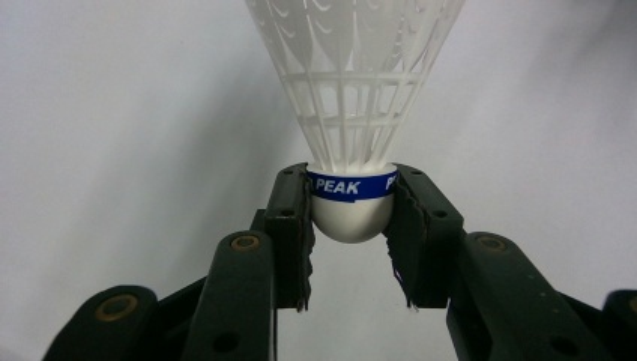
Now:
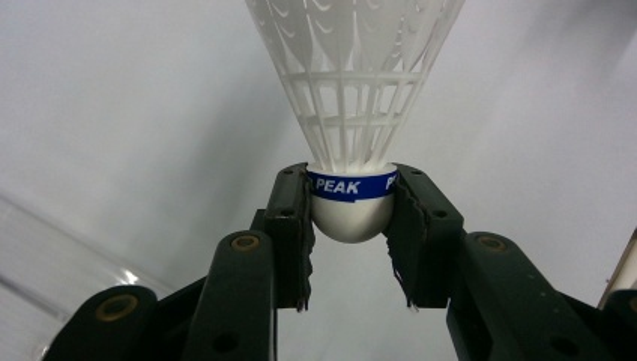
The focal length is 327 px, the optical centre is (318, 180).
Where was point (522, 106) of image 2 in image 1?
[522, 162]
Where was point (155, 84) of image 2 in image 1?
[76, 155]
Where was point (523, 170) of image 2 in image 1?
[526, 240]
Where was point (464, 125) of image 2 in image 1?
[455, 189]
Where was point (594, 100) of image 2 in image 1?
[607, 151]
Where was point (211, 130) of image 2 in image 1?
[147, 208]
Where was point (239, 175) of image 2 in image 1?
[184, 262]
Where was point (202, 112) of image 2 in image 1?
[135, 186]
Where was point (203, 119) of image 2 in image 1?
[137, 195]
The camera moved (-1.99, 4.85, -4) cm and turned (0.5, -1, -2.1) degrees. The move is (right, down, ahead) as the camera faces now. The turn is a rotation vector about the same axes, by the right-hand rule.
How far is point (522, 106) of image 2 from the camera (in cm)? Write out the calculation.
Same point in image 1: (522, 162)
Lens distortion: small
Without the rotation = (522, 162) rotated by (-0.5, 1, 2.1) degrees = (530, 172)
Parallax in y = 172 - 106 = 66 px
Pixels from centre = 172 - 180 = -8 px
Depth = (focal length * move down - pixels from centre * move ahead) / parallax = (327 * 4.85 - (-8) * (-4)) / 66 = (1585.95 - 32) / 66 = 1553.95 / 66 = 23.5 cm
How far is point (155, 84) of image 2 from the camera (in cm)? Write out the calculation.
Same point in image 1: (76, 155)
Lens distortion: small
Without the rotation = (76, 155) rotated by (-0.5, 1, 2.1) degrees = (86, 150)
Parallax in x = 86 - 155 = -69 px
Pixels from centre = 86 - 318 = -232 px
Depth = (focal length * move right - pixels from centre * move ahead) / parallax = (327 * (-1.99) - (-232) * (-4)) / (-69) = (-650.73 - 928) / (-69) = -1578.73 / (-69) = 22.9 cm
